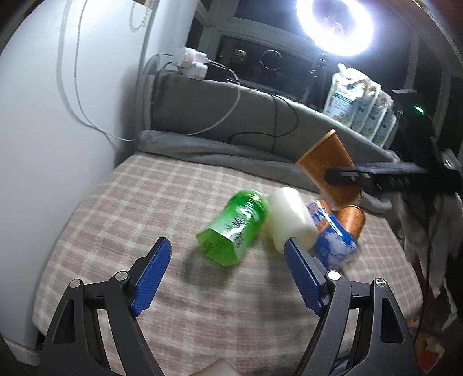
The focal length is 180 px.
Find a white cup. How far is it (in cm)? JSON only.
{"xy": [289, 220], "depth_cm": 24.9}
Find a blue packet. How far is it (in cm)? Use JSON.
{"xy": [333, 240], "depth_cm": 24.5}
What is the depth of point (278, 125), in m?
0.411
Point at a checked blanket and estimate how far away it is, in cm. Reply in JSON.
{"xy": [145, 202], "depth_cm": 28.6}
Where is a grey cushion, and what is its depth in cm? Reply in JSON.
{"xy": [207, 103], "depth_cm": 39.6}
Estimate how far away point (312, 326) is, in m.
0.171
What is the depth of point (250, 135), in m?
0.435
